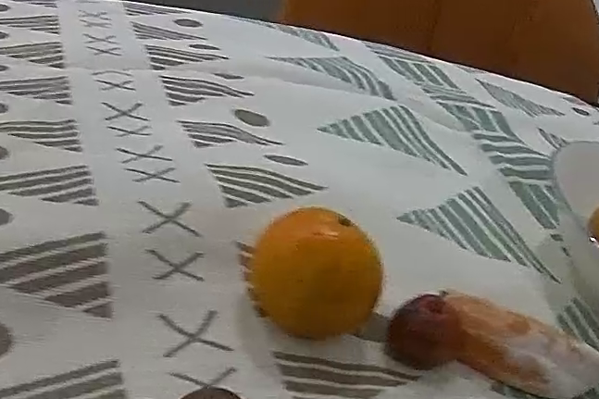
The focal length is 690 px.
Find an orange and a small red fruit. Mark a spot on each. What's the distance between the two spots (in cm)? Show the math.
Orange: pixel (317, 269), depth ~ 20.3 cm
Small red fruit: pixel (425, 332), depth ~ 21.1 cm
Offset in the image plane ~ 4.2 cm
Depth offset = 21.1 - 20.3 = 0.8 cm
Straight-line distance = sqrt(offset in the image plane**2 + depth offset**2) = sqrt(4.2**2 + 0.8**2) = 4.3 cm
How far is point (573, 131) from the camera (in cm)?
45.2
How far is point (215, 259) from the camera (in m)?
0.23
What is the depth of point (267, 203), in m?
0.26
